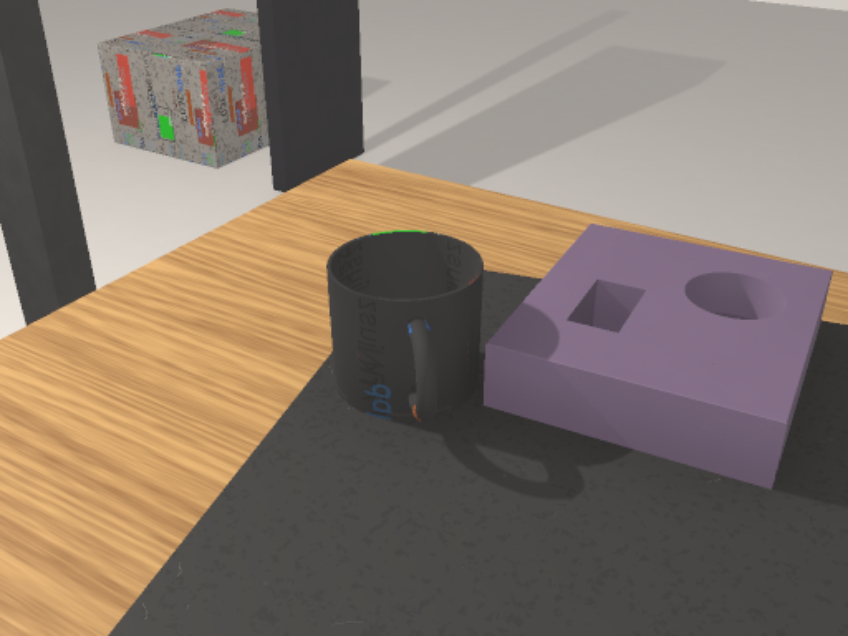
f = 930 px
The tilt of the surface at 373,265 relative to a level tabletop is 89 degrees.
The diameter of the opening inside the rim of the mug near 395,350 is 7.4 centimetres.
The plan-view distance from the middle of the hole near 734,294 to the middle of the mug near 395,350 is 17.8 centimetres.
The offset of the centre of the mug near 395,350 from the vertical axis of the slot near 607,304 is 10.7 centimetres.
